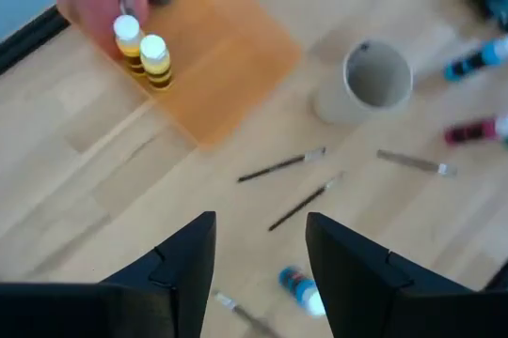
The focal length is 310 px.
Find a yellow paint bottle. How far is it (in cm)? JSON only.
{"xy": [155, 56], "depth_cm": 32.8}
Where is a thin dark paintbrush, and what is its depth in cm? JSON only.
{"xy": [318, 153], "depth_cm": 45.4}
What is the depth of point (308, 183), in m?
0.449
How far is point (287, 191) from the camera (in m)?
0.443
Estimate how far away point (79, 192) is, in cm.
40.1
